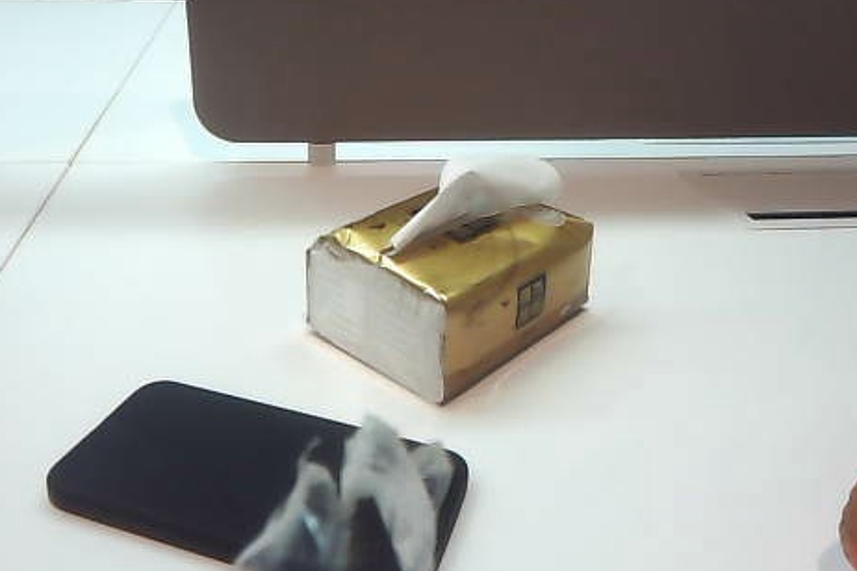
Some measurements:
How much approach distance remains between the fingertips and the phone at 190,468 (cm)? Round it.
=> Moving straight along its axis, the tool tip reaches the level of the phone at 190,468 after 18 centimetres.
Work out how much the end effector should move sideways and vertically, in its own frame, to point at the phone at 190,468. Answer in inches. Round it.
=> The alignment correction needed for the phone at 190,468 in the tool frame is 3 inches left and 8 inches down.
